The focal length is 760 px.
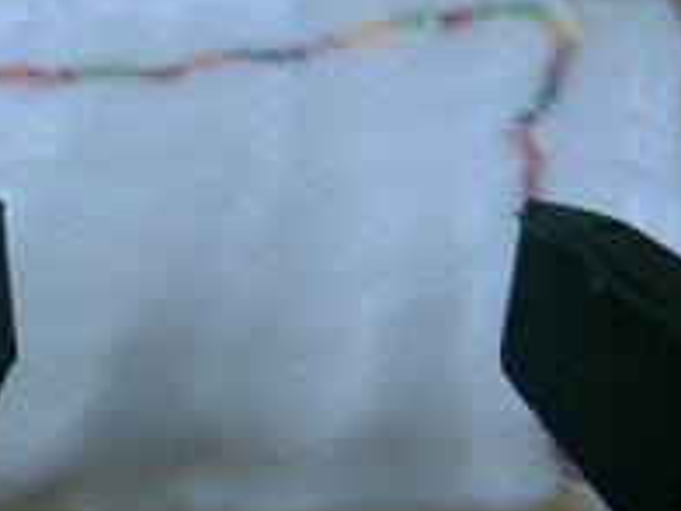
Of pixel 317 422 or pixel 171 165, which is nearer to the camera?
pixel 317 422

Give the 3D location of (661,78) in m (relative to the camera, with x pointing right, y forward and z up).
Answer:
(0.069, 0.180, 0.039)

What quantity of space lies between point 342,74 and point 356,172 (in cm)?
2.7

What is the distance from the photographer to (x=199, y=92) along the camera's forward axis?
170mm

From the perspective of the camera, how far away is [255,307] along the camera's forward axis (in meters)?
0.147

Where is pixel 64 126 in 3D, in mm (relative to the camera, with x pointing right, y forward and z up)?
(-61, 161, 29)

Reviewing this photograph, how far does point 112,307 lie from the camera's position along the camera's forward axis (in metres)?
0.143

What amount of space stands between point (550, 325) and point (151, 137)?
0.101 m

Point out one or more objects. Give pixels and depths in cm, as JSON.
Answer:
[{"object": "cloth", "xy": [203, 252], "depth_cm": 15.1}]

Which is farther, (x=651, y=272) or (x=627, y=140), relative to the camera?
(x=627, y=140)

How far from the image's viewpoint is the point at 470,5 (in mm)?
181

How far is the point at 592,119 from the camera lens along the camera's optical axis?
17.3 cm

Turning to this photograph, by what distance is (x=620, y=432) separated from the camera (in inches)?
3.27

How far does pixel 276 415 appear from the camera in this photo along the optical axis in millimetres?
137

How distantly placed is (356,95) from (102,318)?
76mm

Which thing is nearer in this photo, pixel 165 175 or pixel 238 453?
pixel 238 453

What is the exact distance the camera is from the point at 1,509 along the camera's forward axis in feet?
0.402
